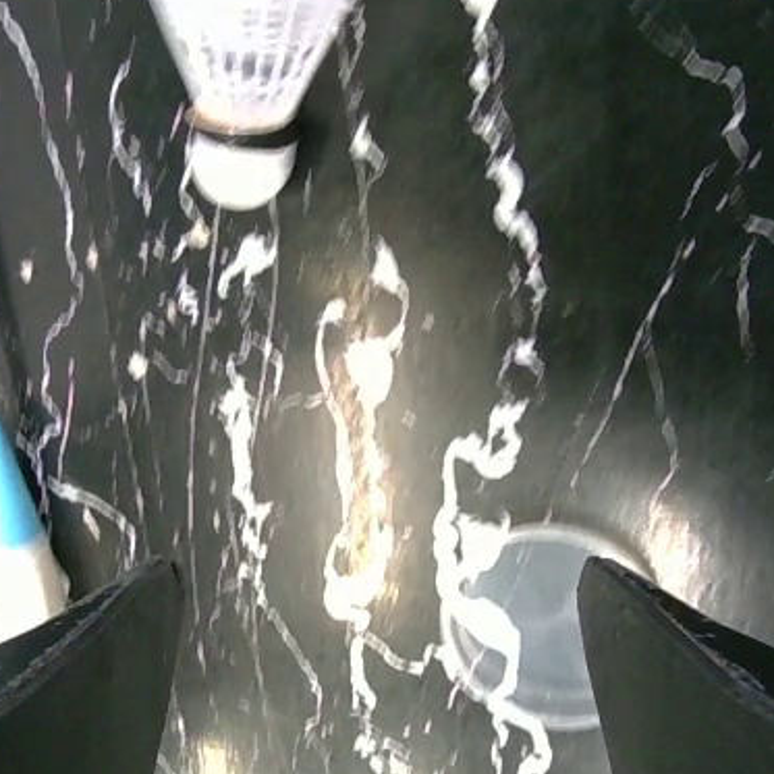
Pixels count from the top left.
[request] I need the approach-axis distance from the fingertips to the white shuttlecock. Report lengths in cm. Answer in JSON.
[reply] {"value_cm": 13}
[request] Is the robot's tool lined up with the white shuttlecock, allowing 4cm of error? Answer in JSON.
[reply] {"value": false}
